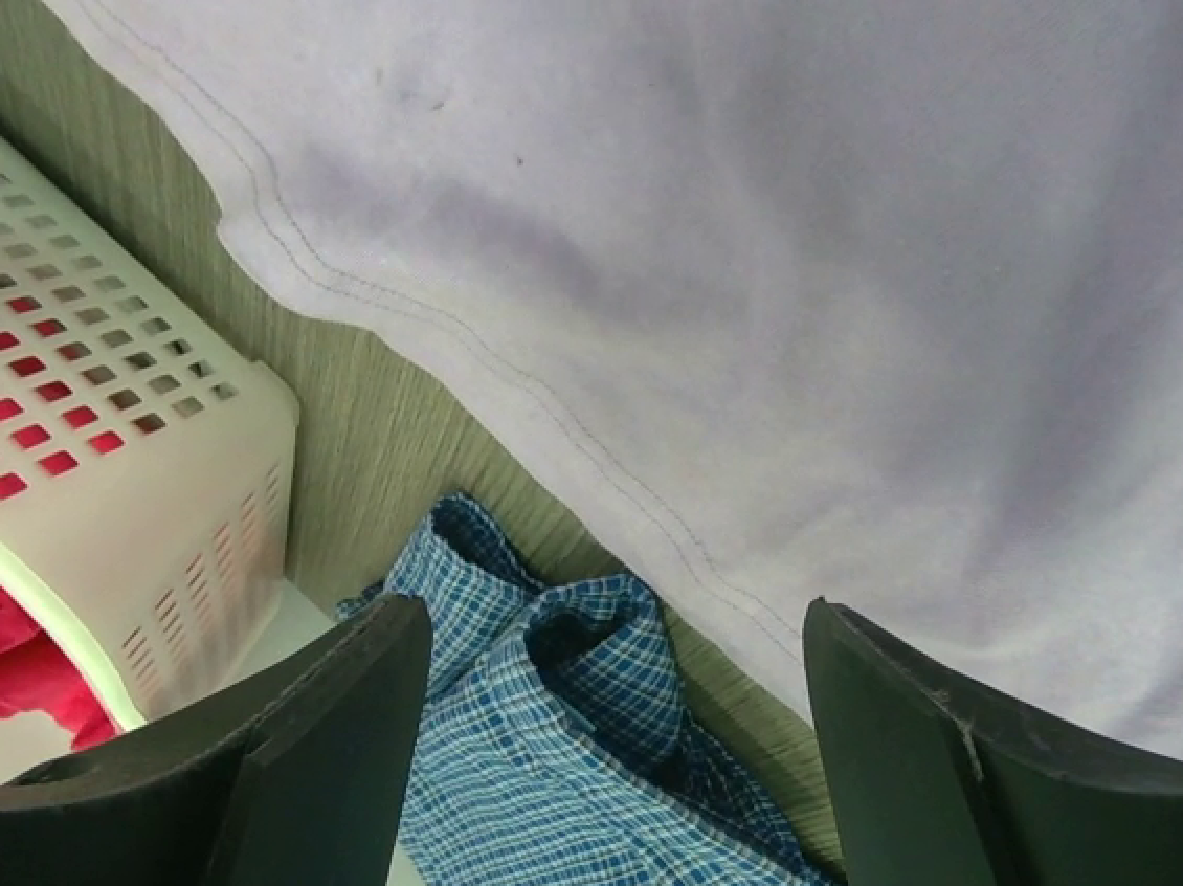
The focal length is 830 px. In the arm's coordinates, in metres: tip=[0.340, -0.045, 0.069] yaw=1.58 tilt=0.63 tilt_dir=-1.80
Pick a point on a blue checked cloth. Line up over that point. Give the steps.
Blue checked cloth: at (593, 843)
Going straight down, the gripper lands at: (756, 455)
Error right in the image ≈ -0.027 m
Error up in the image ≈ -0.163 m
Image right, in the arm's axes = (cos(yaw), sin(yaw)) = (cos(1.58), sin(1.58)) = (-0.009, 1.000)
Image up, in the arm's axes = (-sin(yaw), cos(yaw)) = (-1.000, -0.009)
Move = error right × image right + error up × image up = -0.027 × (-0.009, 1.000) + (-0.163) × (-1.000, -0.009) = (0.163, -0.026) m
Goal = tip + move = (0.340, -0.045) + (0.163, -0.026) = (0.503, -0.071) m
Length of the move = √(0.163² + (-0.026)²) = 0.165 m
Lined up to begin with (within 0.02 m)? 0.165 ≥ 0.02, so no
